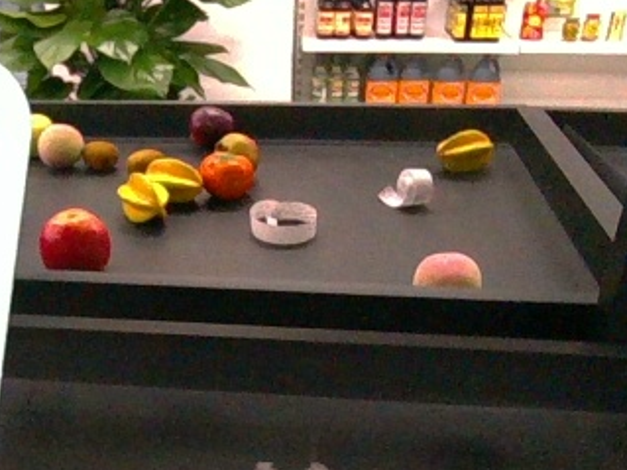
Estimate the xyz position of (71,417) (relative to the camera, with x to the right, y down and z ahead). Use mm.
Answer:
(-246, 186, 762)

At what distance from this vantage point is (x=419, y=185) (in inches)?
49.43

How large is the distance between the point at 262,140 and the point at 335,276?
550 millimetres

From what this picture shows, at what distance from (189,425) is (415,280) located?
0.370m

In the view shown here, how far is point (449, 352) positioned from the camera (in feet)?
2.633

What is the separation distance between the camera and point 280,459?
2.392 ft

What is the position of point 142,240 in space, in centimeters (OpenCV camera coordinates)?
(-25.3, 0.9, 113.8)

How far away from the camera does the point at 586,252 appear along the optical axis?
3.717 feet

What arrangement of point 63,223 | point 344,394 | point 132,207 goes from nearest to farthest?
point 344,394, point 63,223, point 132,207

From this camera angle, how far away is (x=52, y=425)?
2.450 ft

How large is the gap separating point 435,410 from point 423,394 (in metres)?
0.020

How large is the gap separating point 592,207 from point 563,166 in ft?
0.518

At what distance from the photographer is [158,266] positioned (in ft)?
3.521

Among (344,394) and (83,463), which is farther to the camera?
(344,394)

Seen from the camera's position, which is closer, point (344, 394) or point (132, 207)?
point (344, 394)

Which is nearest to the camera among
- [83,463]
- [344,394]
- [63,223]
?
[83,463]

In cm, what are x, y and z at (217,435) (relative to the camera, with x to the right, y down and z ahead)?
(-9.5, 19.8, 75.3)

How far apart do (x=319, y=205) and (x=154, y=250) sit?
0.965 feet

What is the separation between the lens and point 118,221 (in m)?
1.196

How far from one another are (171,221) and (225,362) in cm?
44.5

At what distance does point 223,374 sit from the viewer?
0.811 metres

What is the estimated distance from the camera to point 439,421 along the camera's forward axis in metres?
0.792
